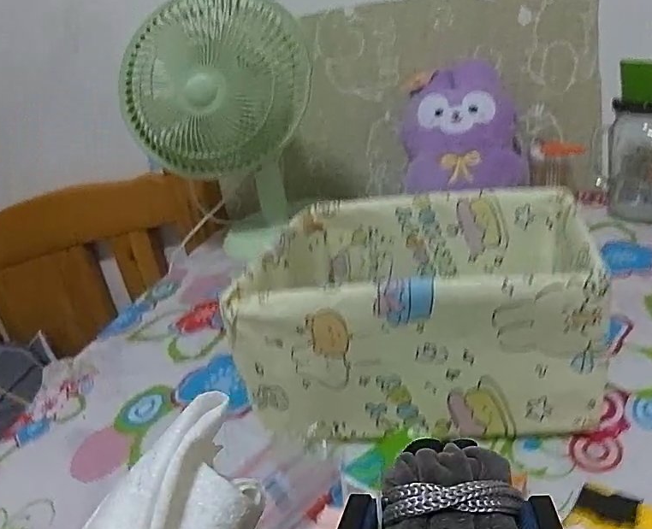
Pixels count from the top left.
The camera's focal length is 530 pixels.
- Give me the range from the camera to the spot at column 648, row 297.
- 14.4 inches or so.
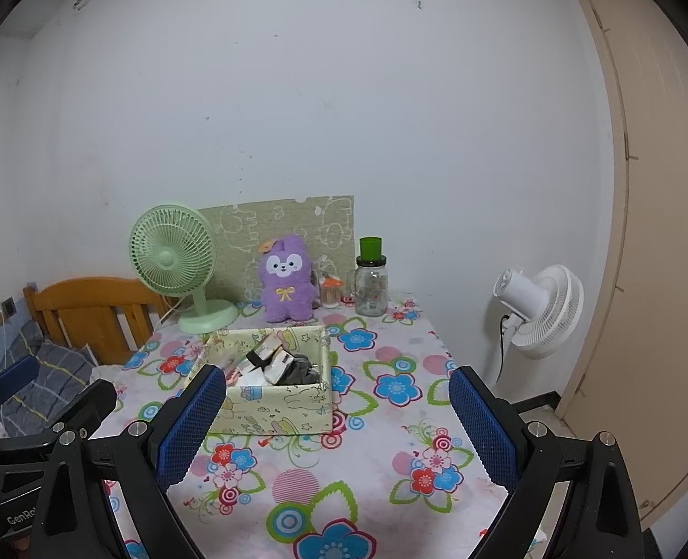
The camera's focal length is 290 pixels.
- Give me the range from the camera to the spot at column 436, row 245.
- 31.1 inches or so.
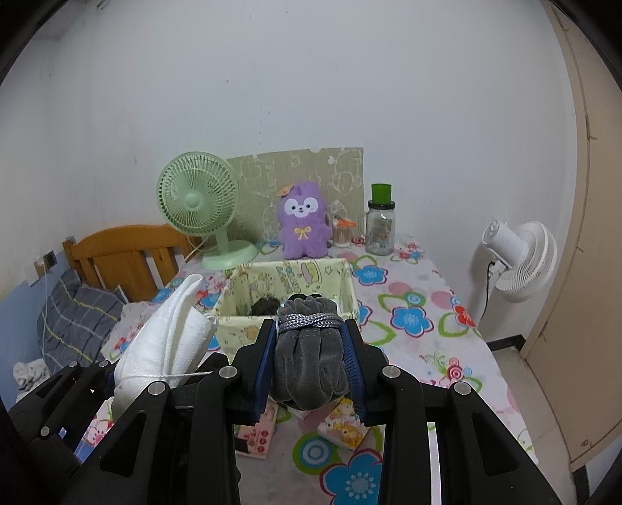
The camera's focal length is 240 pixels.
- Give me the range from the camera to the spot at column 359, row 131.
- 23.7 inches or so.
